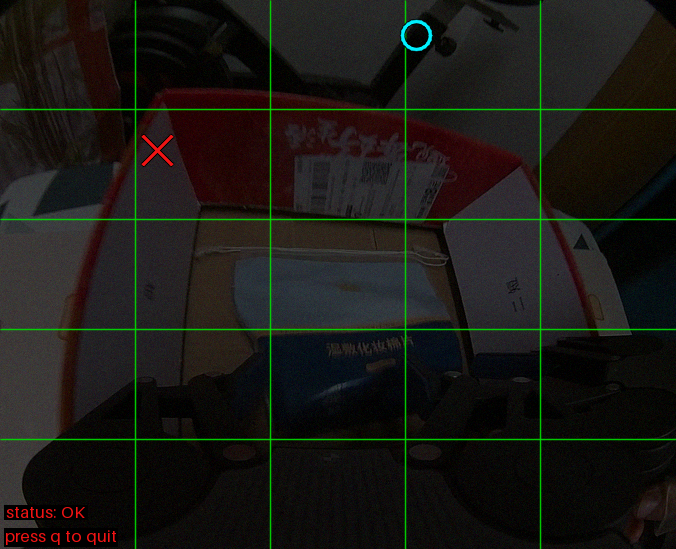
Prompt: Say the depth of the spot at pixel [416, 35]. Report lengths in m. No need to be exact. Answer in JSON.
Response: {"answer_m": 0.50}

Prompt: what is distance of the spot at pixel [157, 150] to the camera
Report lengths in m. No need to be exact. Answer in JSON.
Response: {"answer_m": 0.16}

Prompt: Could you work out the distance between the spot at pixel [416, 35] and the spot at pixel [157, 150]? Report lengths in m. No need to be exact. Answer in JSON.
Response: {"answer_m": 0.63}

